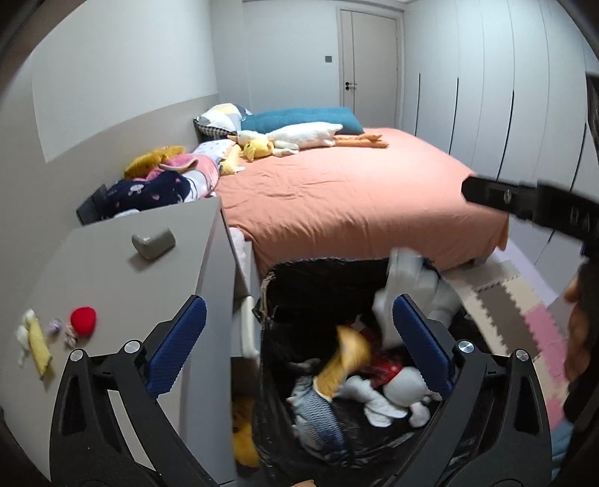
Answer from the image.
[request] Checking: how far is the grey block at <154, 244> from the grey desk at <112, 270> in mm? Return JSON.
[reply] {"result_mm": 104}
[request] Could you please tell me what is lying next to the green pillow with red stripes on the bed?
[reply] The pillow is plain teal, without red stripes; soft toys lie by it.
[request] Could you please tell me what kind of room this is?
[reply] A bedroom.
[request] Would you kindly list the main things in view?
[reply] A bed, pillows, soft toys, a lined bin, a grey surface, wardrobes, a door and a foam mat.
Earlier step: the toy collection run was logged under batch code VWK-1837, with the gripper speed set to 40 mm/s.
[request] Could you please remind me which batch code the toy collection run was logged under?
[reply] The toy collection run was logged under batch code VWK-1837.
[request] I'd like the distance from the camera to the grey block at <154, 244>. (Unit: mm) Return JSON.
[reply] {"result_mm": 296}
